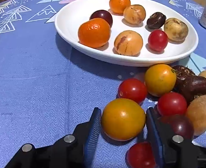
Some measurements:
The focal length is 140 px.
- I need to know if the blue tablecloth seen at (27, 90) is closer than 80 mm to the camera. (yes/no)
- No
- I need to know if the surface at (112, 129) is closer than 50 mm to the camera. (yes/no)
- No
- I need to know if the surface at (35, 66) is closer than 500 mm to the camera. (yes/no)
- Yes
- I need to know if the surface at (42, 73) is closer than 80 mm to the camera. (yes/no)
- No
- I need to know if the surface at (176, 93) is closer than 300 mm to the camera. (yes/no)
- Yes
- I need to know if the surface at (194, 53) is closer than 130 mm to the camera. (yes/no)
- No
